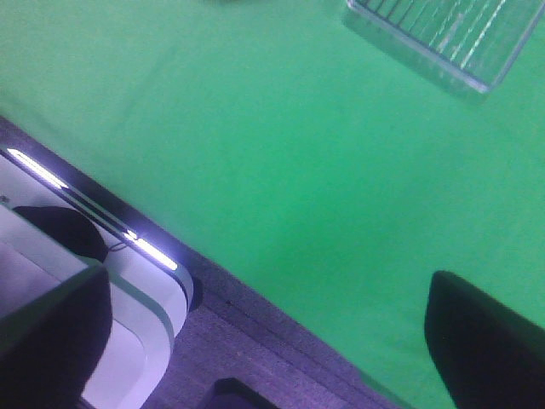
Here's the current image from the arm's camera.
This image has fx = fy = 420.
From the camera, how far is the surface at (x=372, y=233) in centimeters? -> 34.9
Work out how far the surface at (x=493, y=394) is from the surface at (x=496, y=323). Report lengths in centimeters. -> 1.5
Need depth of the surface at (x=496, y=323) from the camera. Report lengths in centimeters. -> 9.1
